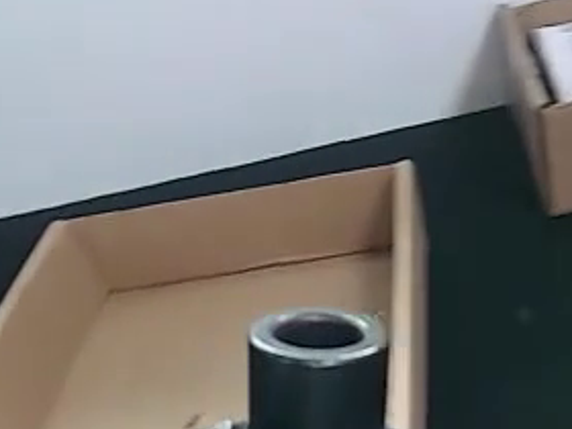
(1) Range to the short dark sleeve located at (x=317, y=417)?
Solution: 12.0 centimeters
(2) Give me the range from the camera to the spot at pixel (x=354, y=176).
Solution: 38.0 centimeters
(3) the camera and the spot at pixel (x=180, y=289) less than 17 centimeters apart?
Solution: no
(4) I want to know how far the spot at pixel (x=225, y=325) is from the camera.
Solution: 38.5 centimeters
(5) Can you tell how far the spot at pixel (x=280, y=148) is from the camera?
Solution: 50.2 centimeters
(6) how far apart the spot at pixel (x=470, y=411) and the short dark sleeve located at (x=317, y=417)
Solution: 20.1 centimeters
